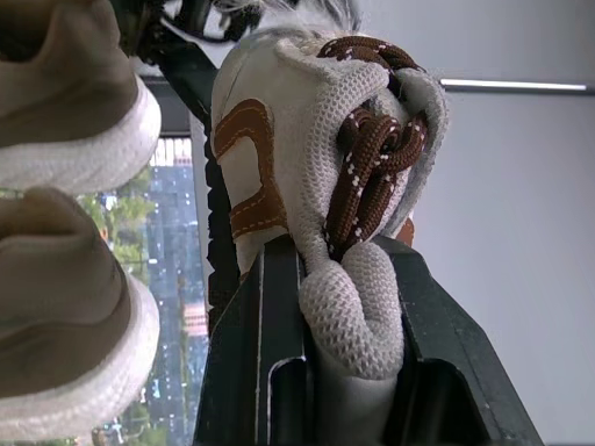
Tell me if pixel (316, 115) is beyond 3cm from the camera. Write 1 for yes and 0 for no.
1
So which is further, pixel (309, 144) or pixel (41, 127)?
pixel (41, 127)
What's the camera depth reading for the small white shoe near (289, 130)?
8.2cm
